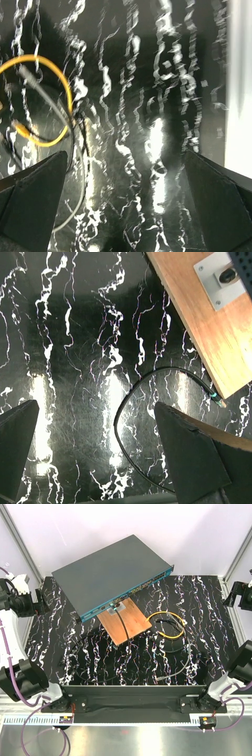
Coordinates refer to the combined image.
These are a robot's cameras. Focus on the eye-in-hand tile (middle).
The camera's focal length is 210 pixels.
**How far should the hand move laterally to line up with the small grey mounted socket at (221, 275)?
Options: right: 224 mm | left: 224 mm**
right: 224 mm

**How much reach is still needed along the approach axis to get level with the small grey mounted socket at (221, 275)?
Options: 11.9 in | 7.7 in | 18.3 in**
11.9 in

